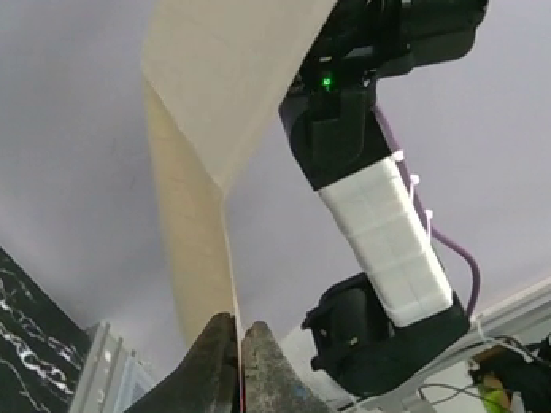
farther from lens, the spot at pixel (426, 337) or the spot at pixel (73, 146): The spot at pixel (73, 146)
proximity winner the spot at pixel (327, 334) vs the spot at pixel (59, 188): The spot at pixel (327, 334)
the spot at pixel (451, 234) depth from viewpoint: 914 mm
